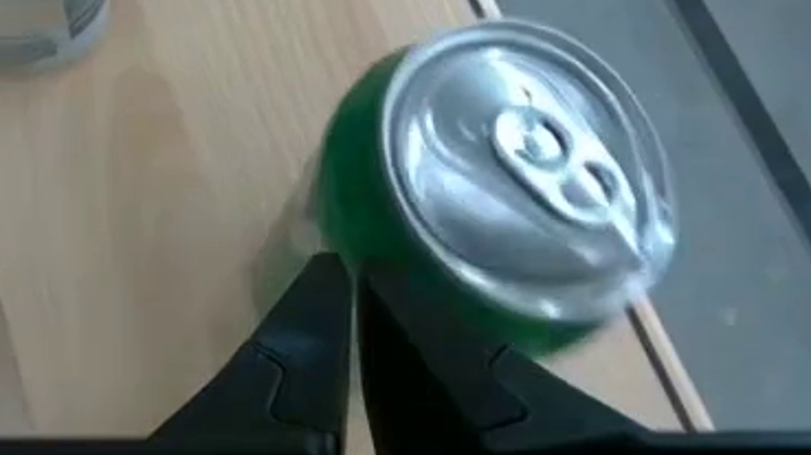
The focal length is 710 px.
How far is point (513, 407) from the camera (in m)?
0.062
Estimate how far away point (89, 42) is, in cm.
23.9
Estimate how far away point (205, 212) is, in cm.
23.4
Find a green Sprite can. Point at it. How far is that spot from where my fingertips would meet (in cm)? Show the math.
Where the fingertips would meet: at (371, 295), depth ~ 10.9 cm
Green Sprite can: at (486, 183), depth ~ 11.5 cm
Ahead = object depth - fingertip depth = 11.5 - 10.9 = 0.6 cm
Right of the fingertips ~ 1.9 cm
Down from the fingertips ~ -1.7 cm
Distance = sqrt(ahead**2 + right**2 + down**2) = sqrt(0.6**2 + 1.9**2 + (-1.7)**2) = 2.6 cm
